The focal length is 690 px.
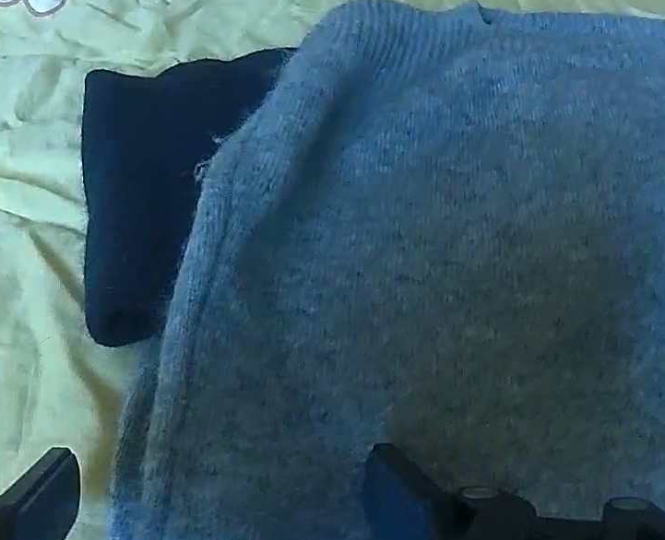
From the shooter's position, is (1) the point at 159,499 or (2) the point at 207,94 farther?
(2) the point at 207,94

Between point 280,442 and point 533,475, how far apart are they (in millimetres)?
63

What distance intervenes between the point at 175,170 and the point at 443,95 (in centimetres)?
10.1

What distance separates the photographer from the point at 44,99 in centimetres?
29.8

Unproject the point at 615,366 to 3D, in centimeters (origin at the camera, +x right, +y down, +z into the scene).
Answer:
(7.9, 2.5, 17.9)

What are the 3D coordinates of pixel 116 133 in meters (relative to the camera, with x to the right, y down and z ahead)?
(-0.080, -0.052, 0.247)

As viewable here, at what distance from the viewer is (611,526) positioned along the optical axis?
3.54 inches

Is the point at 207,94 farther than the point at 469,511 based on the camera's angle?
Yes

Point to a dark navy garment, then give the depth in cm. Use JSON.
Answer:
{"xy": [149, 181], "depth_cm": 22.1}

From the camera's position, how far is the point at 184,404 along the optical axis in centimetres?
15.9

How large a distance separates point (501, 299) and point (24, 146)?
8.13 inches

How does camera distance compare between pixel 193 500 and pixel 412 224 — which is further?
pixel 412 224

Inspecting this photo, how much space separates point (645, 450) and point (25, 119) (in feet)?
0.915

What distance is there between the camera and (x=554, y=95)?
0.238 metres

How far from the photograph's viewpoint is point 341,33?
0.939 ft

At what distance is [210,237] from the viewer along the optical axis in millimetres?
185

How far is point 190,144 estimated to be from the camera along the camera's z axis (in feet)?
0.791

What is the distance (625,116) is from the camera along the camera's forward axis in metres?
0.222
